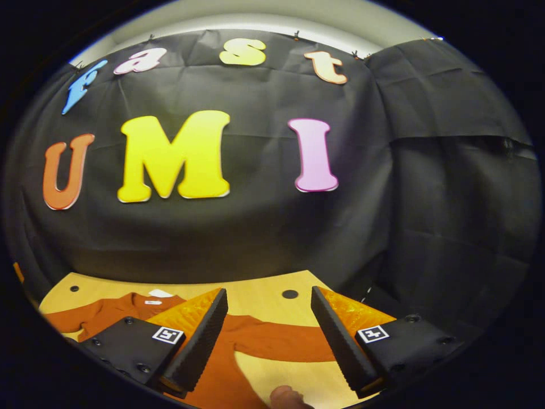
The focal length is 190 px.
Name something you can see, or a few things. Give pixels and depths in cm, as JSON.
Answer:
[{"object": "table", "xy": [258, 292], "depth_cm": 51.2}]

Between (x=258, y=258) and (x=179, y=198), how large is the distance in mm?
354

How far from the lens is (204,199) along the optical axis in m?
0.543

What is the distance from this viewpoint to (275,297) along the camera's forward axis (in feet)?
1.592

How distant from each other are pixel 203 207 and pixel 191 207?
39 mm

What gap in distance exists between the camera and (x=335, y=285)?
697 millimetres

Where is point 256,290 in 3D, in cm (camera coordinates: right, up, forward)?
(-5.1, -31.3, 52.4)

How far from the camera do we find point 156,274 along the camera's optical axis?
502 millimetres

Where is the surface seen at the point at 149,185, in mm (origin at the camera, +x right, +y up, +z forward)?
(-395, 72, 488)

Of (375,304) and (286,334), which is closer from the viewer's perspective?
(286,334)

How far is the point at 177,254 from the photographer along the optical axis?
51.6 centimetres

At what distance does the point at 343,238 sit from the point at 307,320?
17.23 inches

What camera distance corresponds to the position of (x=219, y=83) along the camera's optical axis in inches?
20.62

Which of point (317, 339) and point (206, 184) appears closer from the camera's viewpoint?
point (317, 339)

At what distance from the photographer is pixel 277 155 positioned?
2.016 ft

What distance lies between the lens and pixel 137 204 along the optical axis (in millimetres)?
471

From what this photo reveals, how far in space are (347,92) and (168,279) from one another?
1.204 meters

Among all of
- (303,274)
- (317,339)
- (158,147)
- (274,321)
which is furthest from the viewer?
(303,274)
